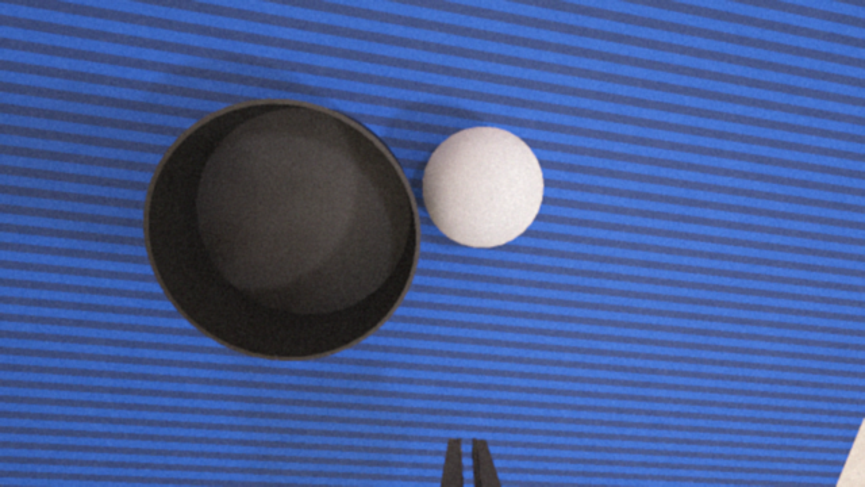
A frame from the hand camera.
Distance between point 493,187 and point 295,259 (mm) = 117 millimetres
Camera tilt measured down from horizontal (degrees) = 75 deg
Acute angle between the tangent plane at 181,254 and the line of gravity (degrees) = 0 deg
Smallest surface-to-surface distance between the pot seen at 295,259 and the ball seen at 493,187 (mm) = 5 millimetres
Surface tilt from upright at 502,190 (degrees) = 82 deg
